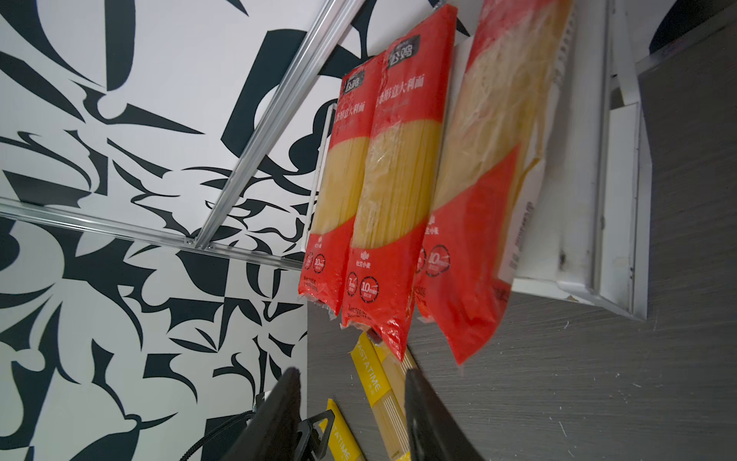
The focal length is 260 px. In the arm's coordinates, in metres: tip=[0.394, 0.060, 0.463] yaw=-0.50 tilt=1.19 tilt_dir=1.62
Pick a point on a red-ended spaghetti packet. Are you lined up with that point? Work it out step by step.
Red-ended spaghetti packet: pixel (326, 252)
Where the gripper would land if lowered vertically: (615, 367)
Offset right in the image: about -0.151 m
Offset up in the image: about 0.115 m
Image right, in the arm's axes = (cos(yaw), sin(yaw)) = (cos(-0.50), sin(-0.50)) = (0.878, -0.479)
Image up, in the arm's axes = (-sin(yaw), cos(yaw)) = (0.479, 0.878)
Move = offset right * image right + offset up * image up = -0.151 * (0.878, -0.479) + 0.115 * (0.479, 0.878) = (-0.077, 0.173) m
Goal = tip + move = (0.394, 0.060) + (-0.077, 0.173) = (0.317, 0.233) m
Distance to move = sqrt((-0.077)^2 + 0.173^2) = 0.189 m
Lined up (within 0.02 m)? 0.189 >= 0.02, so no
